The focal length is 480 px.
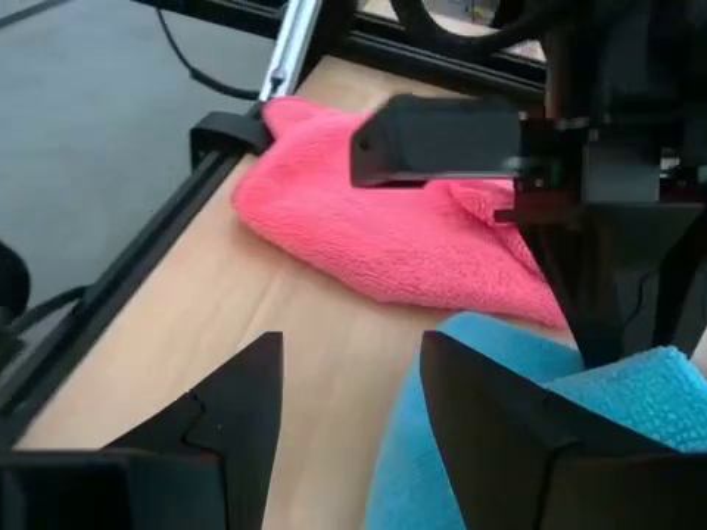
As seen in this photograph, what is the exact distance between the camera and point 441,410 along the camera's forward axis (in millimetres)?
96

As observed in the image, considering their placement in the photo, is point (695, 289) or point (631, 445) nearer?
point (631, 445)

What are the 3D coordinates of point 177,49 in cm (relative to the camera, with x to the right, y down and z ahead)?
(-72.5, -88.9, 191.6)

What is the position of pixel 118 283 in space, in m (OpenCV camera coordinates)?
(-0.114, 0.009, 0.224)

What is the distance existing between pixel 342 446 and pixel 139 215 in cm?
126.2

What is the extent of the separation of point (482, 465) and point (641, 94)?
0.111m

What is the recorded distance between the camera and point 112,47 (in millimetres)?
1870

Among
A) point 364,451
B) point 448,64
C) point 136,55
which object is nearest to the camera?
point 364,451

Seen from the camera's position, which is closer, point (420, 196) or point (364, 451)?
point (364, 451)

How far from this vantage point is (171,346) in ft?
0.681

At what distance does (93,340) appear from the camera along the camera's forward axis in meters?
0.201

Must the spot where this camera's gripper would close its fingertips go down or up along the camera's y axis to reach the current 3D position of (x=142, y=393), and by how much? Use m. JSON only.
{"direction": "down", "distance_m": 0.034}

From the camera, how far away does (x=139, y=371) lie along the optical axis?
196 millimetres

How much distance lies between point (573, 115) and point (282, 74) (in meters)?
0.269

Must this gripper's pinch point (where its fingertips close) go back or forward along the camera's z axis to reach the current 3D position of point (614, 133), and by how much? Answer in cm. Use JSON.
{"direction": "forward", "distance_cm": 2.8}

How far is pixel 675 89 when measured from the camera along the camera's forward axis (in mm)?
134

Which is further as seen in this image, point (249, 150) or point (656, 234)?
point (249, 150)

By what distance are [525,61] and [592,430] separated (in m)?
0.441

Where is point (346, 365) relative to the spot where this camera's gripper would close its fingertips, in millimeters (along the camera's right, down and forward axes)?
(-5, 27, 110)

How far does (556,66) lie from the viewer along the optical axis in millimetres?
148

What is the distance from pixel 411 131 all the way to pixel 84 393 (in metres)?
0.163

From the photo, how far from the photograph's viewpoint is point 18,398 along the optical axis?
0.177 metres

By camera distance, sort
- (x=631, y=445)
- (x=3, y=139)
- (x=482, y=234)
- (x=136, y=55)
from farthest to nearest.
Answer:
(x=136, y=55) > (x=3, y=139) > (x=482, y=234) > (x=631, y=445)

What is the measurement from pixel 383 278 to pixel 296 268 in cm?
4.6

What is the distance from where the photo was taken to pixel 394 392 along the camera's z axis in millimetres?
215

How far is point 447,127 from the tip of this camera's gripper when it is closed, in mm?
59

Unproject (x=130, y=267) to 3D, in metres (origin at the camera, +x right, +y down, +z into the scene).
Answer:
(-0.112, 0.001, 0.232)
